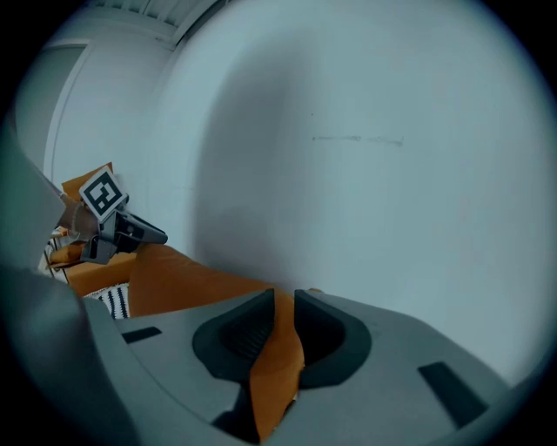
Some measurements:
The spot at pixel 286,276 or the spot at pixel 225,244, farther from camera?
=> The spot at pixel 225,244.
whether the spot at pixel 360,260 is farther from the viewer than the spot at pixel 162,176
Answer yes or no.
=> No.
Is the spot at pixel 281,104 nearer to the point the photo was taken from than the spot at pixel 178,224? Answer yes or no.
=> Yes.
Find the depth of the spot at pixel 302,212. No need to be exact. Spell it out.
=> One hundred fifty-five millimetres.
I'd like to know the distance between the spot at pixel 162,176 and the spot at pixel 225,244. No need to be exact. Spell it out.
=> Five hundred seventeen millimetres.
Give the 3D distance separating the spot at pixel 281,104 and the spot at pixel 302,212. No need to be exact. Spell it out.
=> One hundred fifty-four millimetres.
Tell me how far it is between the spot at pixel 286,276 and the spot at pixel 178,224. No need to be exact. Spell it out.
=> Three hundred eighty-six millimetres.
